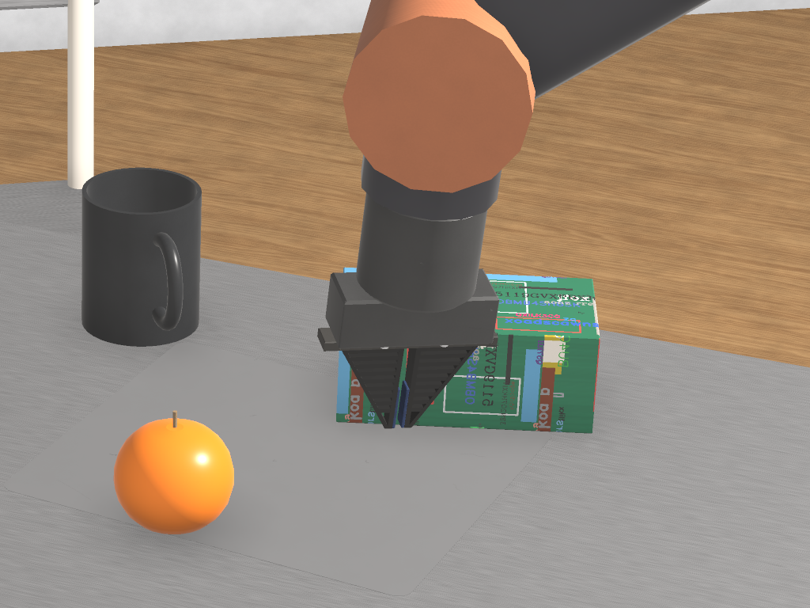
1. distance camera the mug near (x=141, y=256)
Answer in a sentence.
That's 1.94 metres.
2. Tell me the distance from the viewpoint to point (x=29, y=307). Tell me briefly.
Approximately 2.01 metres.
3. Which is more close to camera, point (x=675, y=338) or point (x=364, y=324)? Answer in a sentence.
Pretty sure it's point (x=364, y=324).
